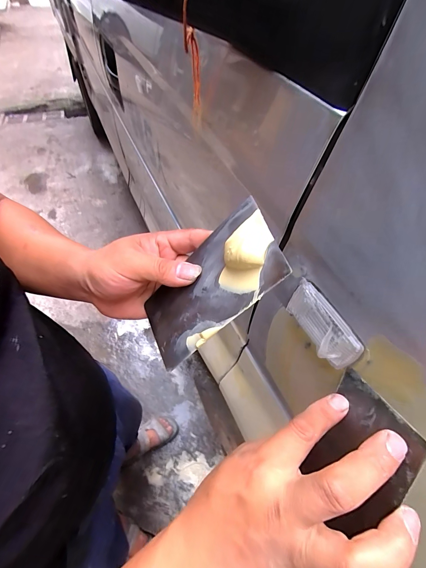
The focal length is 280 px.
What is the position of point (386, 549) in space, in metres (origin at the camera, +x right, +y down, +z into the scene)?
(0.087, 0.133, 0.138)

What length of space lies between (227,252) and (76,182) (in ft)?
8.167

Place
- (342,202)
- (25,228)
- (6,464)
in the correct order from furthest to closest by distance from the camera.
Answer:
(25,228)
(6,464)
(342,202)

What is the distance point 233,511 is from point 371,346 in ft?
0.470

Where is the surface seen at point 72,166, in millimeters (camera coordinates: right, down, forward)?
(-1206, -1011, 2387)

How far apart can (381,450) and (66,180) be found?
8.786ft

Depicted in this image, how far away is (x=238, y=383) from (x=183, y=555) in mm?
300

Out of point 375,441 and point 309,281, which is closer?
point 375,441

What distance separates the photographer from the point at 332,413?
0.205 meters

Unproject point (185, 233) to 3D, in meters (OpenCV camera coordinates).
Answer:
(-0.024, -0.044, 0.241)

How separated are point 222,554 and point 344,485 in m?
0.092

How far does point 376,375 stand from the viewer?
199 millimetres

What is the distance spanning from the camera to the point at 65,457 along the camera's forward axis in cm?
24.9

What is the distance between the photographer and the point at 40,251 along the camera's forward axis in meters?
0.284

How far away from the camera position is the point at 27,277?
298 mm

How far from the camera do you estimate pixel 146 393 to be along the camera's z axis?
1245mm

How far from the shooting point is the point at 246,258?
0.195m

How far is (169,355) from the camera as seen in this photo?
0.229 meters

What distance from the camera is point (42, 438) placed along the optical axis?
9.18 inches

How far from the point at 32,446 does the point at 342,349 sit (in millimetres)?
262

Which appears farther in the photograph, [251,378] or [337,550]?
[251,378]

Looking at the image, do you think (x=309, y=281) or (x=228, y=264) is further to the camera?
(x=309, y=281)

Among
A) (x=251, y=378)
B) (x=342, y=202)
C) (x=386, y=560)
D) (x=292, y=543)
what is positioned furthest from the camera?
(x=251, y=378)
